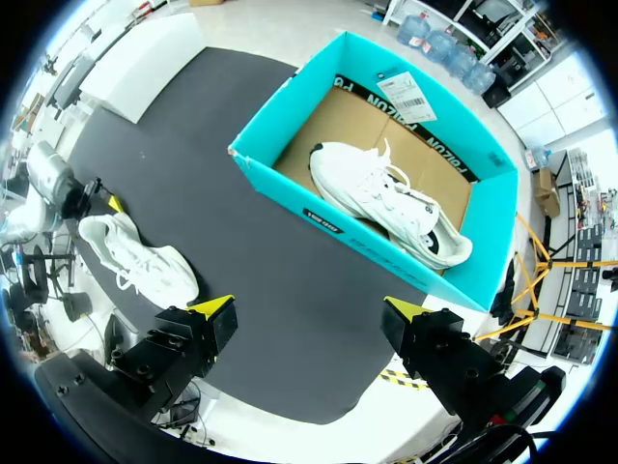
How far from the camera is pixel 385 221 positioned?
265 mm

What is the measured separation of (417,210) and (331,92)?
30.0 centimetres

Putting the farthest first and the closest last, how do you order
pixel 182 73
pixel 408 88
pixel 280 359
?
pixel 182 73 → pixel 280 359 → pixel 408 88

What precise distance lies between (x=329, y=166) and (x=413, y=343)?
255 mm

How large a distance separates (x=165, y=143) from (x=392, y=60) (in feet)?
1.529

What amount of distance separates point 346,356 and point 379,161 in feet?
1.123

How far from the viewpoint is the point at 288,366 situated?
1.046ft

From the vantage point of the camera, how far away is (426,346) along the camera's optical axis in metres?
0.066

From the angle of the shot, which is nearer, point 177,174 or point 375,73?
point 375,73

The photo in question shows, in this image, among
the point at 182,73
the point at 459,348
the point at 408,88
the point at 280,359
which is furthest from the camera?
the point at 182,73

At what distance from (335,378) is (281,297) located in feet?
0.677

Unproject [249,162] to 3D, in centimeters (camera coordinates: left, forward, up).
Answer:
(6.0, 19.1, 6.4)

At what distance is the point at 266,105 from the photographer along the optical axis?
190 mm

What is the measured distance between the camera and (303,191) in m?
0.188

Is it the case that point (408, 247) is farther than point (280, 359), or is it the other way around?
point (280, 359)

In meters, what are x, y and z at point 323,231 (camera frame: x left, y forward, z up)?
(-0.024, 0.343, -0.007)

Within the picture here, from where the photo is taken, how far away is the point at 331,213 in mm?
198

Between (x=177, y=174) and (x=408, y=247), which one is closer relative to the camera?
(x=408, y=247)

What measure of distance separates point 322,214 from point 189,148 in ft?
1.027

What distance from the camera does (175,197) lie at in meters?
0.328

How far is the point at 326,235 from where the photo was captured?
343 mm

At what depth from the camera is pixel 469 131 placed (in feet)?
0.840

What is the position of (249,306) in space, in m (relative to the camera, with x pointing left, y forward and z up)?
(0.103, 0.324, -0.137)
